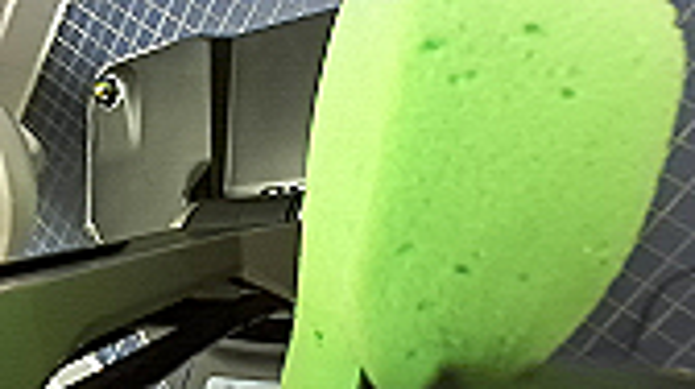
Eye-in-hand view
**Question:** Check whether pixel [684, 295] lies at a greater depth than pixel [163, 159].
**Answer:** yes

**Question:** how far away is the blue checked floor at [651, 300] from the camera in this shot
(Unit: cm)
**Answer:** 62.1

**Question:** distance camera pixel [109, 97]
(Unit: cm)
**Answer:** 53.8

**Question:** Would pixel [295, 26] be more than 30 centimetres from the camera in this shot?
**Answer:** yes

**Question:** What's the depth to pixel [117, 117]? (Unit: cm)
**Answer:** 54.6

